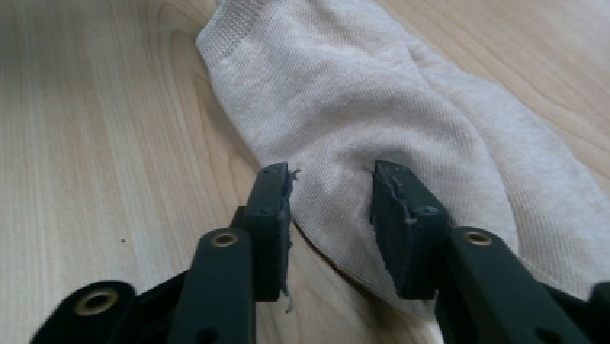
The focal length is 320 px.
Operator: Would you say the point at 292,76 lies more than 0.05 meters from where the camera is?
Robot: Yes
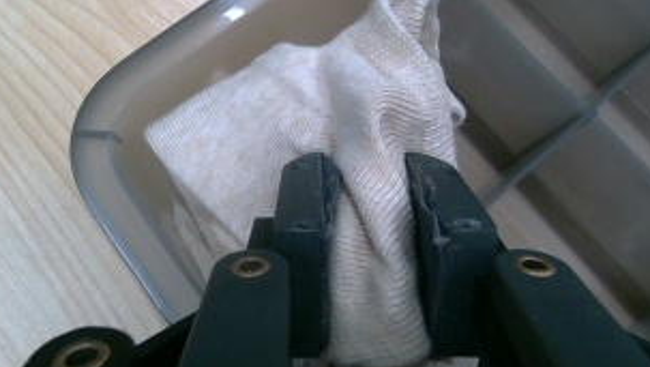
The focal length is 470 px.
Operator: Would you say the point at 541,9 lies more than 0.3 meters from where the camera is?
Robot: No
